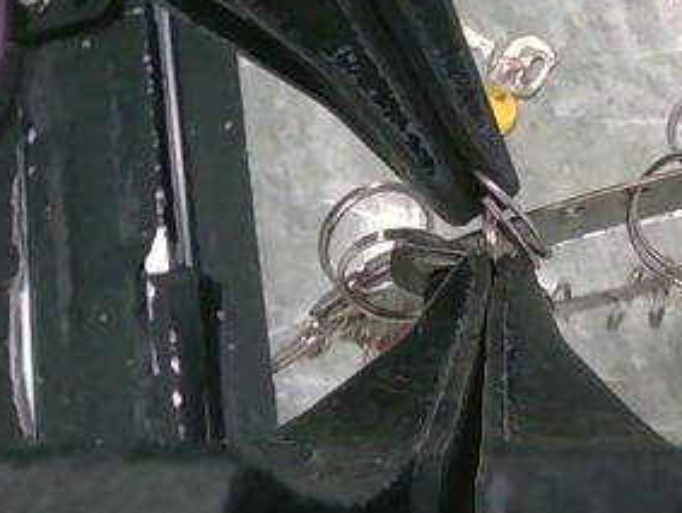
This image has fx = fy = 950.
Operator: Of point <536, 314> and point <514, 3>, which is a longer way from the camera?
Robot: point <514, 3>
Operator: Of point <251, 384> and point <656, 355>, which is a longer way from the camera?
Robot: point <251, 384>
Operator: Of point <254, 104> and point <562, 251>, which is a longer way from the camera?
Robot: point <254, 104>
